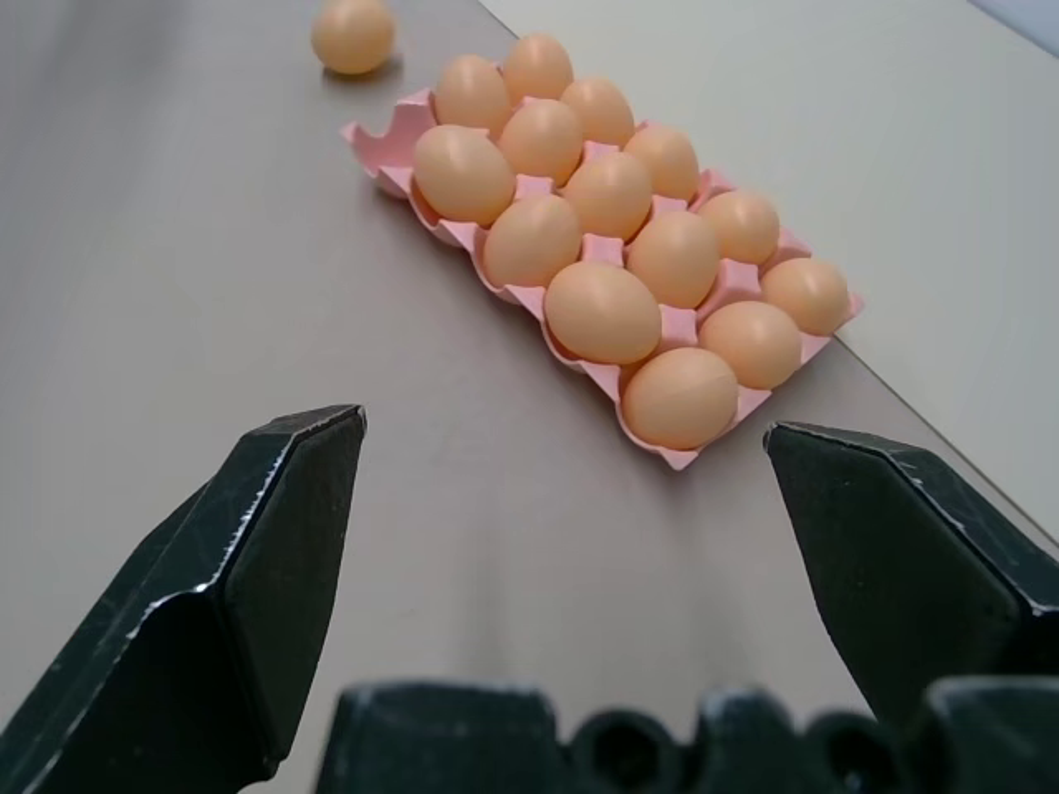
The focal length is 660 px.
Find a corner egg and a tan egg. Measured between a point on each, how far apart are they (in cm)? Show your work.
Corner egg: pixel (535, 239), depth ≈ 27.3 cm
Tan egg: pixel (806, 288), depth ≈ 28.5 cm
Offset across the image ≈ 12.0 cm
Depth offset = 28.5 − 27.3 = 1.2 cm
Total distance = √(offset across the image² + depth offset²) = √(12.0² + 1.2²) = 12.1 cm
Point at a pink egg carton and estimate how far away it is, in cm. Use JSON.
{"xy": [384, 156], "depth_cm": 33.2}
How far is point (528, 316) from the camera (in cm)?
31.0
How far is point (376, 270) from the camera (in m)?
0.311
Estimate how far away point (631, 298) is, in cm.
25.5
